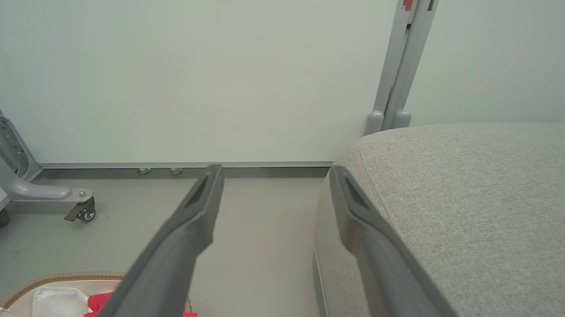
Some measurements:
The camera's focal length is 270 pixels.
Tell me the distance from the viewpoint to pixel column 25, row 118.
a. 8.0 inches b. 14.0 inches c. 43.1 inches d. 24.6 inches
d.
Estimate, in the real 3D scene, the distance from pixel column 18, row 264 to pixel column 326, row 141.
a. 31.2 inches b. 16.0 inches
a.
What's the 3D distance pixel column 454, row 177 to pixel column 366, row 71?
a. 14.8 inches b. 32.3 inches
a.
